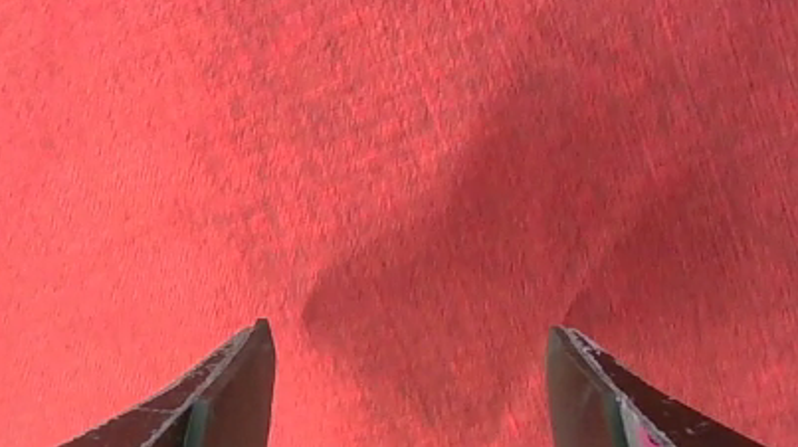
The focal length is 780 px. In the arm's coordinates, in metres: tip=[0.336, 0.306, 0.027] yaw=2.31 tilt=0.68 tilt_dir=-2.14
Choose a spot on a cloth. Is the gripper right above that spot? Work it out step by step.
Cloth: pixel (414, 64)
Where the gripper would land: (422, 324)
Error right in the image ≈ -0.002 m
Error up in the image ≈ 0.053 m
Image right, in the arm's axes = (cos(yaw), sin(yaw)) = (cos(2.31), sin(2.31)) = (-0.674, 0.739)
Image up, in the arm's axes = (-sin(yaw), cos(yaw)) = (-0.739, -0.674)
Move = error right × image right + error up × image up = -0.002 × (-0.674, 0.739) + 0.053 × (-0.739, -0.674) = (-0.038, -0.037) m
Target = tip + move = (0.336, 0.306) + (-0.038, -0.037) = (0.298, 0.269) m
Distance to move = √((-0.038)² + (-0.037)²) = 0.053 m
Lined up (within 0.02 m)? 0.053 ≥ 0.02, so no
